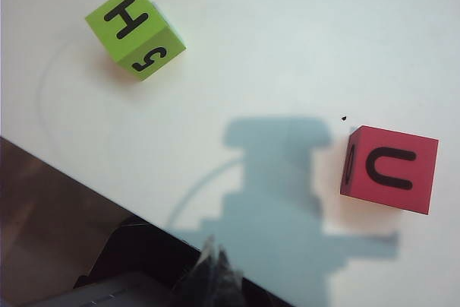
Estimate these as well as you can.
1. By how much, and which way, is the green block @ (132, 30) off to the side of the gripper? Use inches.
left by 3.4 in
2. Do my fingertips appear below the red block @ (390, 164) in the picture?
yes
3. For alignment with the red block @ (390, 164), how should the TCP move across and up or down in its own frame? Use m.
right by 0.103 m, down by 0.064 m
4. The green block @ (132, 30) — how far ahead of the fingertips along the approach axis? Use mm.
211 mm
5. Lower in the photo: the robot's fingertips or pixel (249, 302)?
pixel (249, 302)
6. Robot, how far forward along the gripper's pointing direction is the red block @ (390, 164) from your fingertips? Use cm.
12.5 cm
